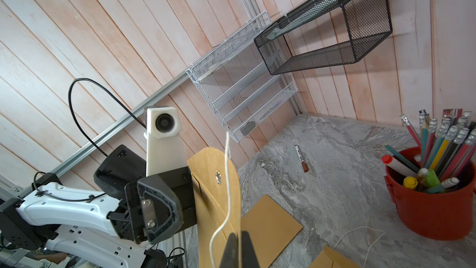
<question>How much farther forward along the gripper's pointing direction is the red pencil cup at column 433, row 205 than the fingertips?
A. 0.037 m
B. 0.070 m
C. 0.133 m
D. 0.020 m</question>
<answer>C</answer>
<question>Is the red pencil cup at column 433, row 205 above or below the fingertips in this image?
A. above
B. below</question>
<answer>A</answer>
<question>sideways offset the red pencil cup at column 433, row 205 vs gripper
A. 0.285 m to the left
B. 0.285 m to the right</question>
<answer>B</answer>
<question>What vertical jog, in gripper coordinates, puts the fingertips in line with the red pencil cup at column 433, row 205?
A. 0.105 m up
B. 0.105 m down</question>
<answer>B</answer>
